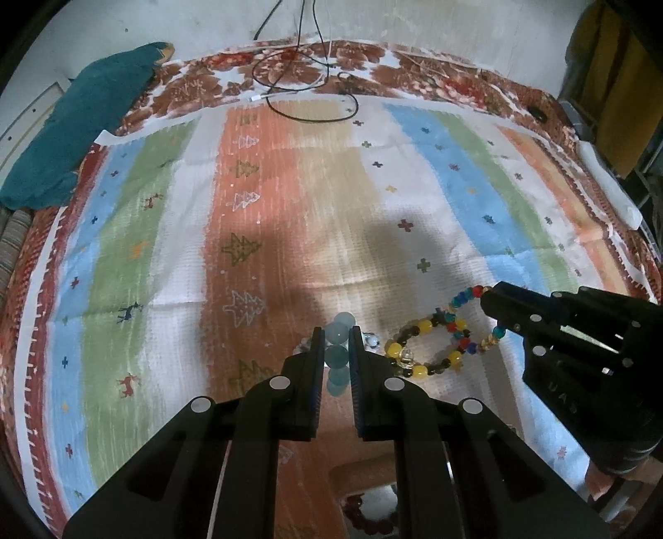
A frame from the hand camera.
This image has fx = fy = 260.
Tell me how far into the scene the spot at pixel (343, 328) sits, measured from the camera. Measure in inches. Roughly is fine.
5 in.
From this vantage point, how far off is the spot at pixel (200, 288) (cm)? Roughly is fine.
That's 23 cm.
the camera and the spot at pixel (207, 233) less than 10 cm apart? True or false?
false
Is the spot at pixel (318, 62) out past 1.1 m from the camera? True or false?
false
